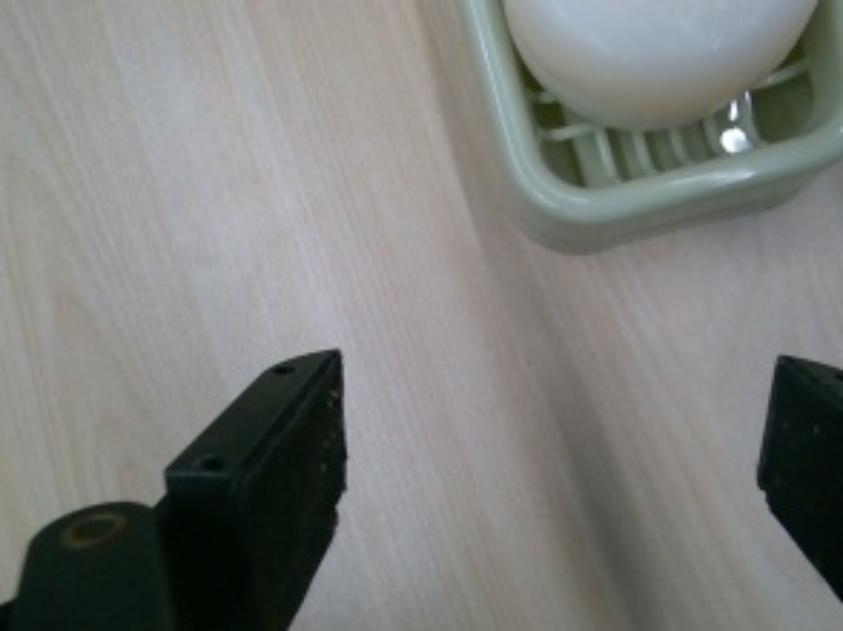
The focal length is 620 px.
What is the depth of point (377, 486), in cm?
17.2
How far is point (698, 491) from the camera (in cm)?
16.7
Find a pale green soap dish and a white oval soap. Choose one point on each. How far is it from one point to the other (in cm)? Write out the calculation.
Pale green soap dish: at (701, 179), depth: about 13.5 cm
White oval soap: at (643, 61), depth: about 11.9 cm
Difference in the image plane: about 2.5 cm
Depth difference = 13.5 - 11.9 = 1.6 cm
Straight-line distance = sqrt(difference in the image plane^2 + depth difference^2) = sqrt(2.5^2 + 1.6^2) = 3.0 cm
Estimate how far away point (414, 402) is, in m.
0.172
